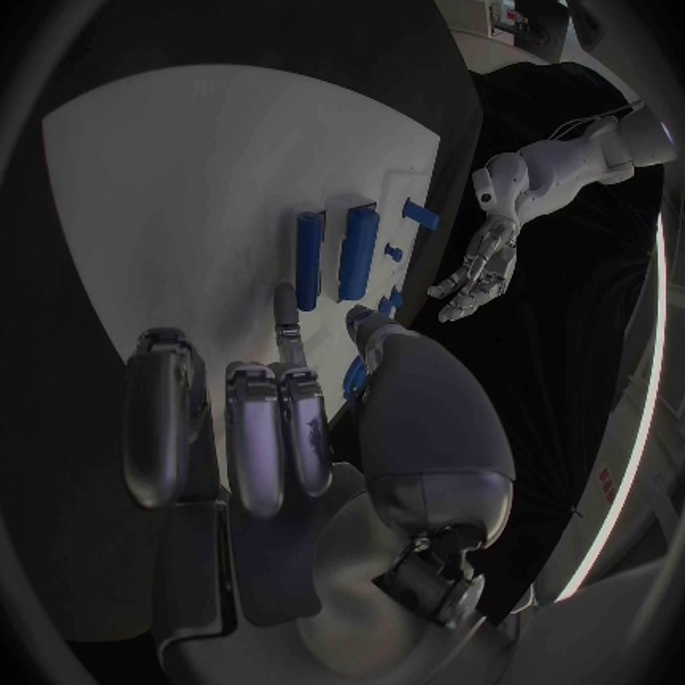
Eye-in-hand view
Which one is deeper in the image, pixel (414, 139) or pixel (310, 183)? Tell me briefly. From the camera's viewpoint, the farther of pixel (310, 183) and pixel (414, 139) is pixel (414, 139).
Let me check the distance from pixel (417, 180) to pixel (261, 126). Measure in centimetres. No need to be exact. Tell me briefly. Between pixel (417, 180) and pixel (261, 126), the distance is 23cm.
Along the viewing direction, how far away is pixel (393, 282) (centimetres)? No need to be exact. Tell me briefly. Looking through the camera, pixel (393, 282) is about 33cm away.
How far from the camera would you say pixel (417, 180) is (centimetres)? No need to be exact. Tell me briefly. The camera is separated from pixel (417, 180) by 24cm.
